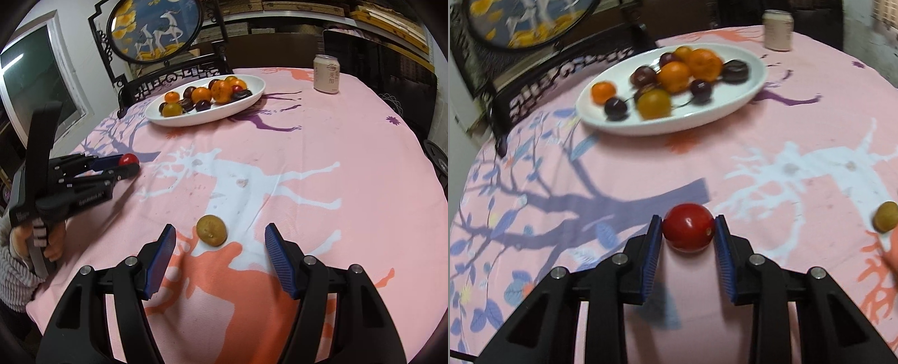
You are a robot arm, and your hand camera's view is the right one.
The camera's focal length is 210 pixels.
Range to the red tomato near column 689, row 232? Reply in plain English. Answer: From where the picture was taken, the red tomato near column 689, row 232 is about 4.3 inches away.
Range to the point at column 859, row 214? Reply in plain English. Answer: From where the picture was taken, the point at column 859, row 214 is about 4.5 inches away.
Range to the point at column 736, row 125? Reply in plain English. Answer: From where the picture was taken, the point at column 736, row 125 is about 7.9 inches away.
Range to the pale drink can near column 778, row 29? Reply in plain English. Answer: From where the picture was taken, the pale drink can near column 778, row 29 is about 11.5 inches away.
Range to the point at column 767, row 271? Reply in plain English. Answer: From where the picture was taken, the point at column 767, row 271 is about 2.7 inches away.
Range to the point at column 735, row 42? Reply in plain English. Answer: From where the picture was taken, the point at column 735, row 42 is about 15.3 inches away.
